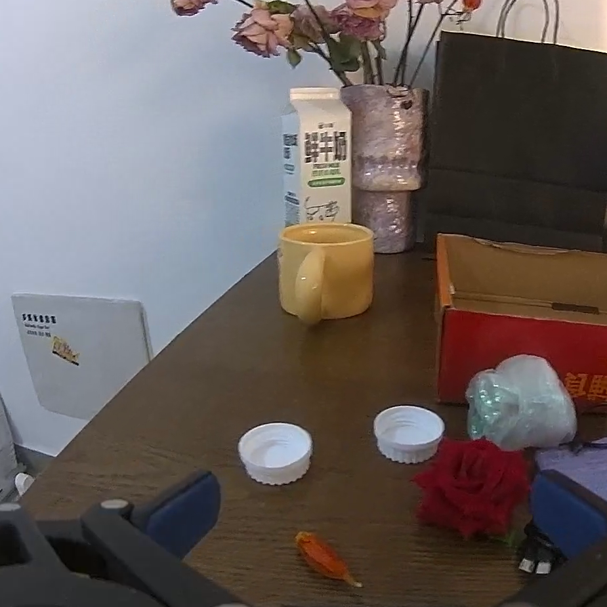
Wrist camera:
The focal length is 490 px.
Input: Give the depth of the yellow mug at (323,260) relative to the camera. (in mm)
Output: About 432 mm
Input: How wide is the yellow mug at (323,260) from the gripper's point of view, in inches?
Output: About 3.6 in
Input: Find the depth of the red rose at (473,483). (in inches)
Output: About 9.1 in
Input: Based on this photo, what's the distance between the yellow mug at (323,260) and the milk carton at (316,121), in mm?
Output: About 253 mm
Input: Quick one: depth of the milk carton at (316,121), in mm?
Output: About 569 mm
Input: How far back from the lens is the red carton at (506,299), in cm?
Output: About 53.3 cm
